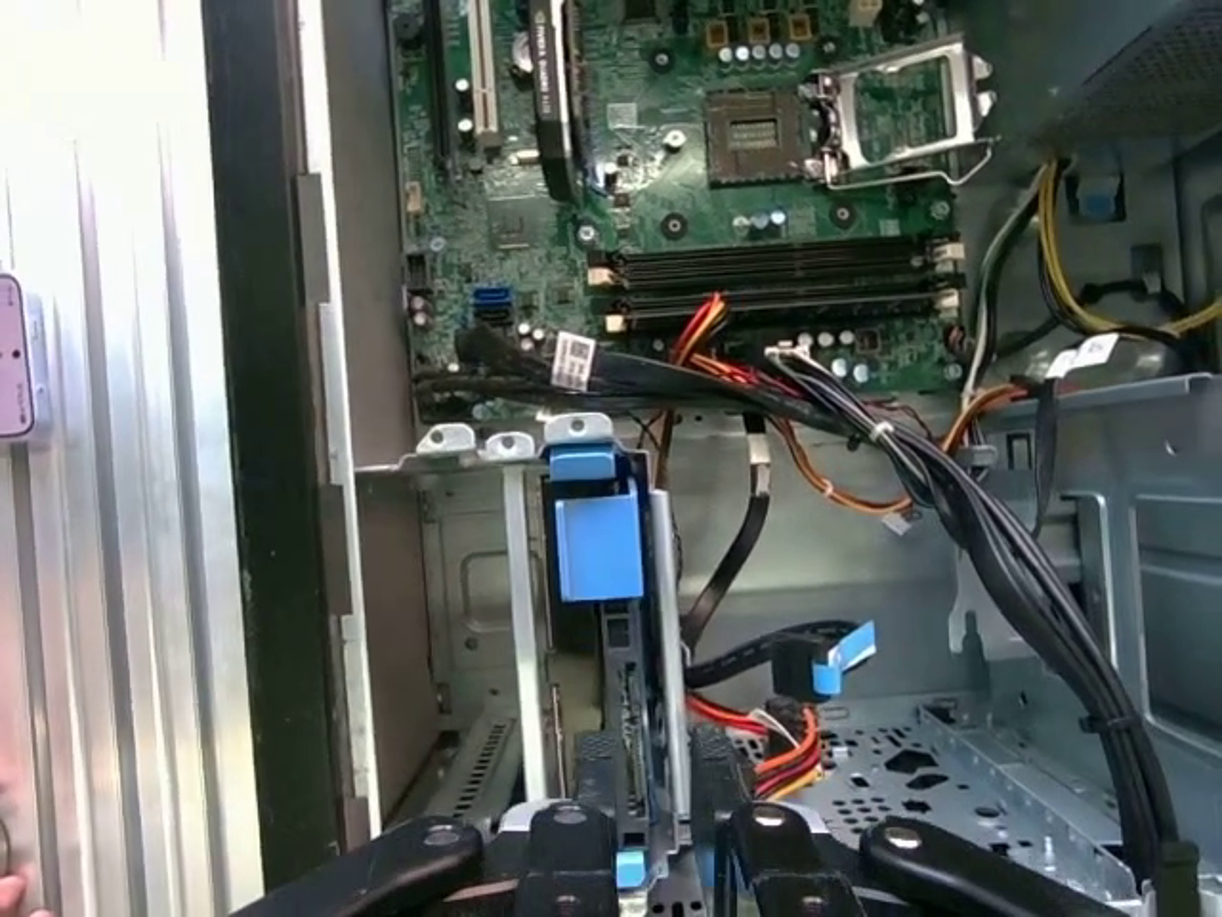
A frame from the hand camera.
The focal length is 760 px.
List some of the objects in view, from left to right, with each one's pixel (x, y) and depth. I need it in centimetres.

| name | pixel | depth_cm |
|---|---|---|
| blue plastic latch | [571, 463] | 18.9 |
| blue plastic latch | [600, 558] | 19.4 |
| green motherboard | [602, 169] | 33.4 |
| blue plastic latch | [631, 862] | 18.9 |
| black cable bundle | [646, 383] | 26.4 |
| black cable bundle | [694, 623] | 30.3 |
| black cable bundle | [751, 654] | 23.6 |
| blue plastic latch | [860, 644] | 18.0 |
| black cable bundle | [988, 293] | 33.0 |
| blue plastic latch | [1098, 195] | 34.2 |

